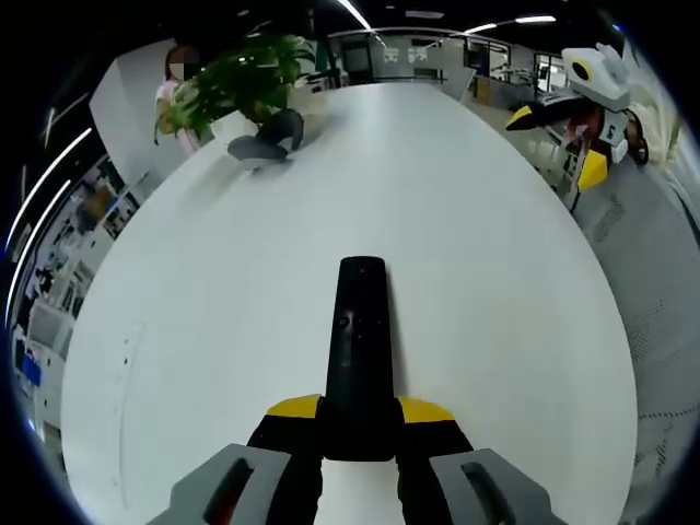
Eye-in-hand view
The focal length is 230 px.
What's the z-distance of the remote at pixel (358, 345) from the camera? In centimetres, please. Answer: 12.3 cm
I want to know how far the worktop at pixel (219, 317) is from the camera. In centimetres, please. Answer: 19.3 cm
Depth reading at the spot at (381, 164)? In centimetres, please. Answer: 30.8 cm
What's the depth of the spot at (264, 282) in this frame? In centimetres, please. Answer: 20.9 cm
